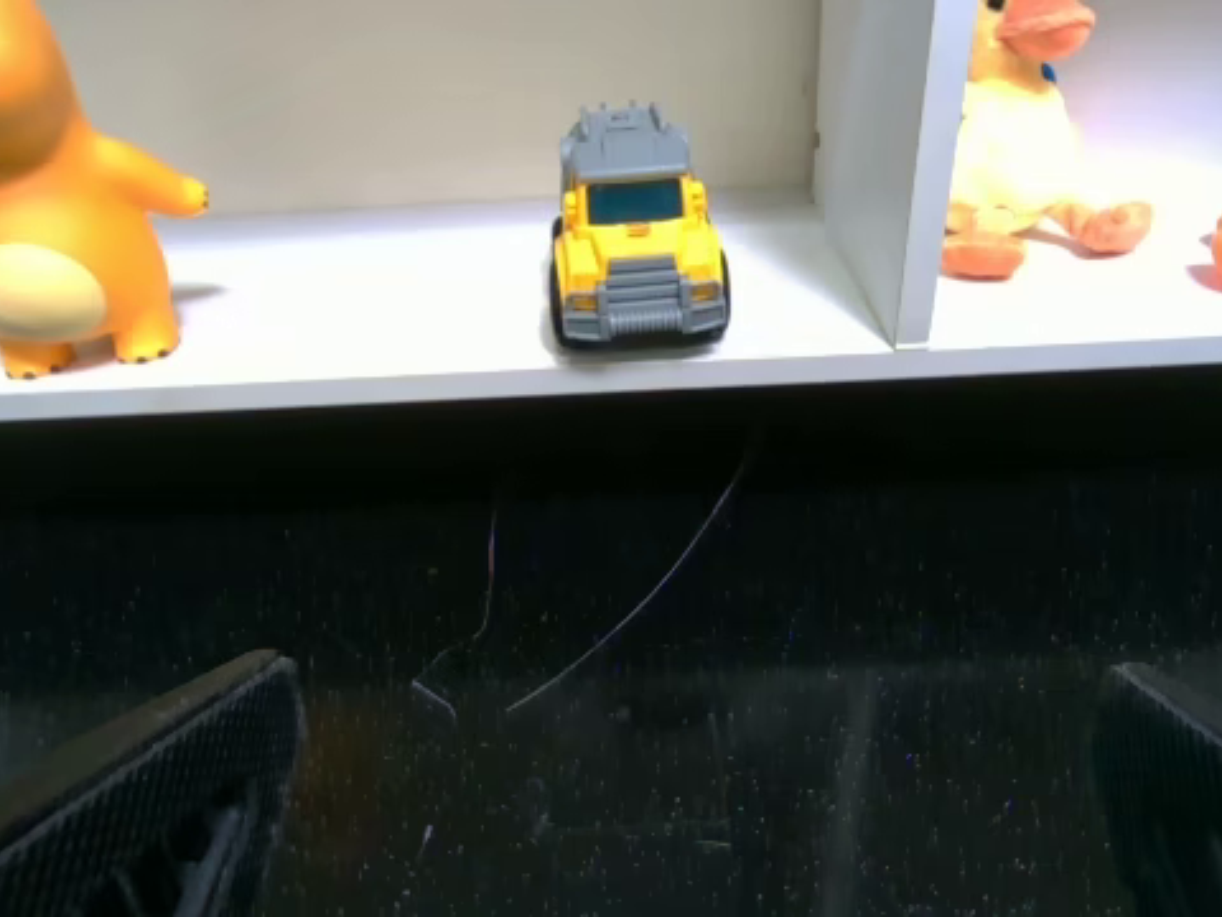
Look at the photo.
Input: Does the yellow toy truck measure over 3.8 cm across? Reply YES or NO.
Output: YES
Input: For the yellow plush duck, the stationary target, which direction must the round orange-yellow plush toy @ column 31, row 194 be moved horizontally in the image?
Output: right
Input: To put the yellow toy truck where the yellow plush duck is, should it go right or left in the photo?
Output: right
